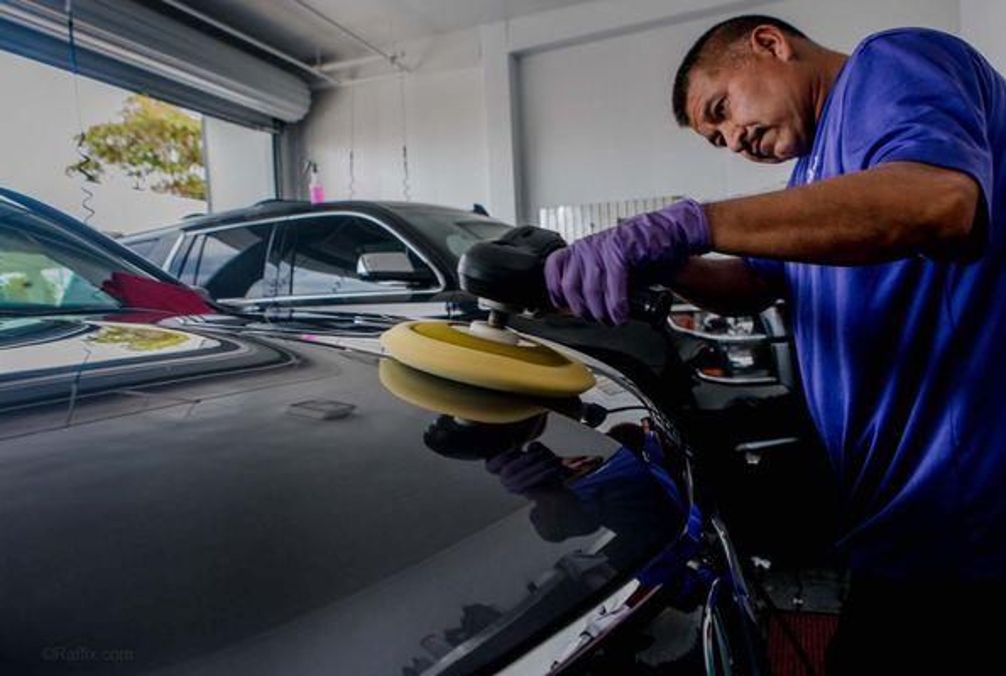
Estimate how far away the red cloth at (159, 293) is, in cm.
136.2
